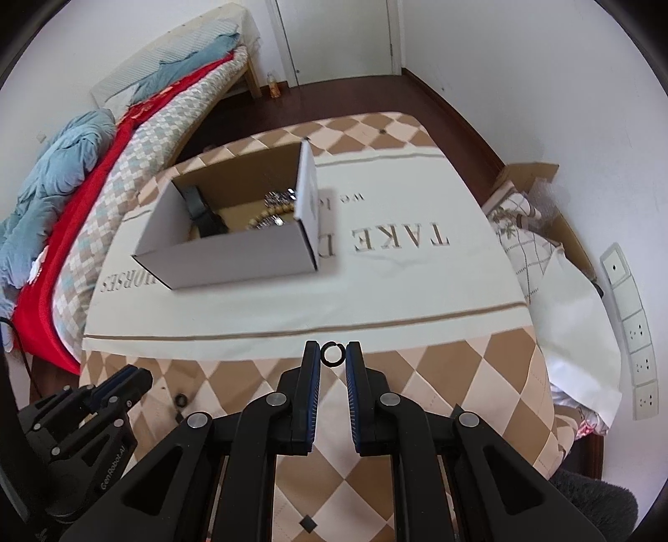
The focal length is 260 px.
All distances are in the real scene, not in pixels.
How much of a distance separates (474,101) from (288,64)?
4.868ft

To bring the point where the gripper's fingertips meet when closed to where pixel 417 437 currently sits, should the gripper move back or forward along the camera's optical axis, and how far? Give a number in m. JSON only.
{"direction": "back", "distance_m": 0.073}

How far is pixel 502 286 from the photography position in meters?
0.207

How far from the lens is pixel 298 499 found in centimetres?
14.8

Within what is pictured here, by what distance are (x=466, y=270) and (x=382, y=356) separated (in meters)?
0.114

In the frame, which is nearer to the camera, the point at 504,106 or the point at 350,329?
the point at 350,329

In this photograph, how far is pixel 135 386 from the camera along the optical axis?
5.42 inches

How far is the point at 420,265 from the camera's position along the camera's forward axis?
22.9cm

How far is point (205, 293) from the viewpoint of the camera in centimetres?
24.9

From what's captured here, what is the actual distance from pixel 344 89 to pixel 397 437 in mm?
2042

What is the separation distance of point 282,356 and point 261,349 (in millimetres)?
20

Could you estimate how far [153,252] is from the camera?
0.196 meters

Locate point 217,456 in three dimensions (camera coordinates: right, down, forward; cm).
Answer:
(-3.3, 5.1, 5.7)

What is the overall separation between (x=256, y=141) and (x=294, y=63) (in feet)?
6.072

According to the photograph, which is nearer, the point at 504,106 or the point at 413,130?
the point at 413,130

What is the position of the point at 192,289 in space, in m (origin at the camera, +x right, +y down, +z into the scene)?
(-0.154, 0.007, 0.254)

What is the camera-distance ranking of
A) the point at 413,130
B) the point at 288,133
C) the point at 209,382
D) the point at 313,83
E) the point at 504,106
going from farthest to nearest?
the point at 313,83 → the point at 504,106 → the point at 288,133 → the point at 413,130 → the point at 209,382

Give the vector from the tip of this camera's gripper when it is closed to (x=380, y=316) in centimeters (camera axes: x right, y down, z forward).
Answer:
(3.9, -0.9, 8.4)

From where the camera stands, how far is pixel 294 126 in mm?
391

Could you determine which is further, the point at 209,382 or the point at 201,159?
the point at 201,159

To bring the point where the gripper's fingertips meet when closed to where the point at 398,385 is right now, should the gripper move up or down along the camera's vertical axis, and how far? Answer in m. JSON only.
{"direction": "down", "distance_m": 0.043}

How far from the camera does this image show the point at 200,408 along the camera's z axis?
192 millimetres

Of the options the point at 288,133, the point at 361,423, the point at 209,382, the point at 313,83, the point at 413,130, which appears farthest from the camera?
the point at 313,83

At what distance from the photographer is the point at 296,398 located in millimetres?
77

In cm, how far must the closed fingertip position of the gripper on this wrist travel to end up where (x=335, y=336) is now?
8.1

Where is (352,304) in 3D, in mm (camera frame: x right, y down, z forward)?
(17, 19, 221)

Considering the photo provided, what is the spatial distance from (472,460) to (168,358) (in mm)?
271
